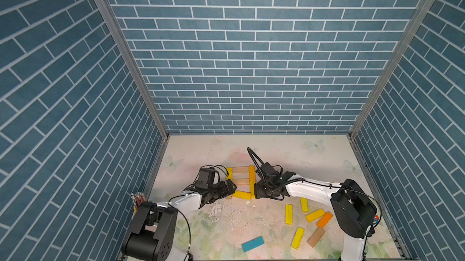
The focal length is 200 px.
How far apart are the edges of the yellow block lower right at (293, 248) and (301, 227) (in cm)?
9.0
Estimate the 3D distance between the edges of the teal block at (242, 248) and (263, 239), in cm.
9.2
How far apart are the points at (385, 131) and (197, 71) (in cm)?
97.2
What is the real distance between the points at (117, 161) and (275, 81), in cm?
80.9
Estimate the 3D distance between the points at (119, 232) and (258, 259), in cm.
60.3
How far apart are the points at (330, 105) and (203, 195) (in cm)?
84.9
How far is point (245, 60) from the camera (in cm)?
90.6
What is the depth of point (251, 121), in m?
1.198
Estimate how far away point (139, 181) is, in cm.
99.9
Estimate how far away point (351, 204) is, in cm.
55.5
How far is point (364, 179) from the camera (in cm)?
104.1
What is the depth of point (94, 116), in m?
0.708
